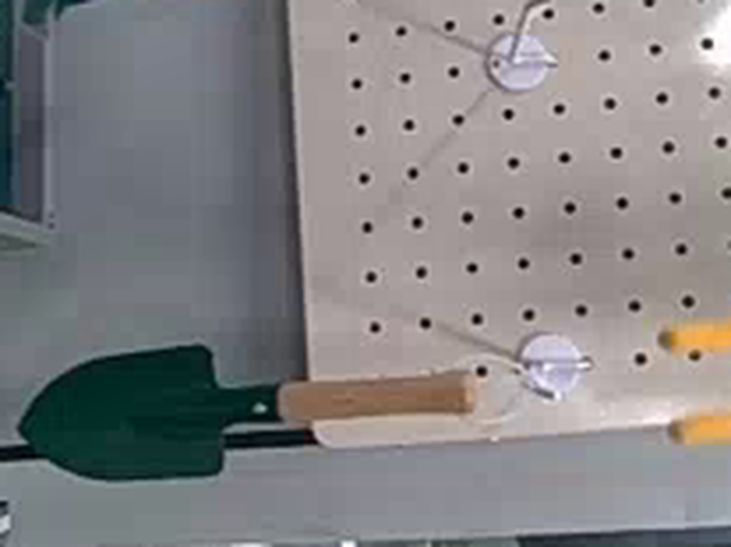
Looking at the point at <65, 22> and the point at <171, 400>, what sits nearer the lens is the point at <171, 400>.
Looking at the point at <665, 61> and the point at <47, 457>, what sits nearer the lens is the point at <47, 457>.
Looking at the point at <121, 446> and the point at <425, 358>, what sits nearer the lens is the point at <121, 446>.
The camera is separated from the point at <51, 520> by 0.495m.
